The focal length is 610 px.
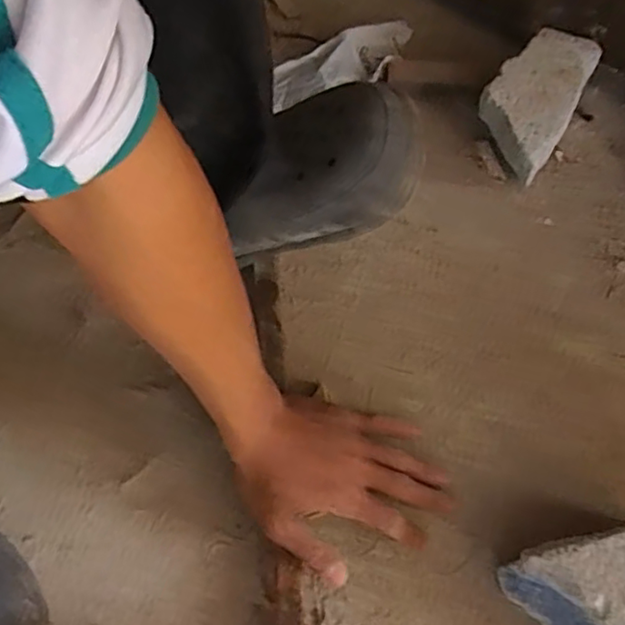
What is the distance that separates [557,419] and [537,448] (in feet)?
0.104

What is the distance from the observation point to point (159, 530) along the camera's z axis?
484 mm

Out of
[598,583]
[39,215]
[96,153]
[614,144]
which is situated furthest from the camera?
[614,144]

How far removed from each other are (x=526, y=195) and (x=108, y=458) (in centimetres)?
45.0

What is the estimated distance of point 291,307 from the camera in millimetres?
554

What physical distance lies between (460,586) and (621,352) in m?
0.244

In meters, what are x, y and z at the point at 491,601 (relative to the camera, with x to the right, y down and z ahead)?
(0.133, 0.214, 0.456)

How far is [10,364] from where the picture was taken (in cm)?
53.7

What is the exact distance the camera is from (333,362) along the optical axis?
532 mm

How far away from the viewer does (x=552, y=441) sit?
50.5 centimetres

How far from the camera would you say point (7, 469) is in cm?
50.7

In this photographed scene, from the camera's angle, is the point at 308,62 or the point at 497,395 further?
the point at 308,62

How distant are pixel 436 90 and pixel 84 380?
43.7cm

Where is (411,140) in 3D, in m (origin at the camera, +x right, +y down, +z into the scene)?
(0.065, -0.113, 0.399)

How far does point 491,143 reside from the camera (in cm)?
60.2

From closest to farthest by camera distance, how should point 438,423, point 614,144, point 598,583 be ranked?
point 598,583 → point 438,423 → point 614,144

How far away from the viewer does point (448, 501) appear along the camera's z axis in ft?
1.559

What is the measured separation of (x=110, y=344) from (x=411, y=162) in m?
0.300

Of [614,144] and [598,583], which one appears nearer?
[598,583]

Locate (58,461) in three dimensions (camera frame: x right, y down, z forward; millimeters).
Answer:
(-206, 120, 507)

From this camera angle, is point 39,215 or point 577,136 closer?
point 39,215

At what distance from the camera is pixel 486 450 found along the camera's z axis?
1.646 ft

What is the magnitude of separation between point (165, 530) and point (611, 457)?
0.362 m
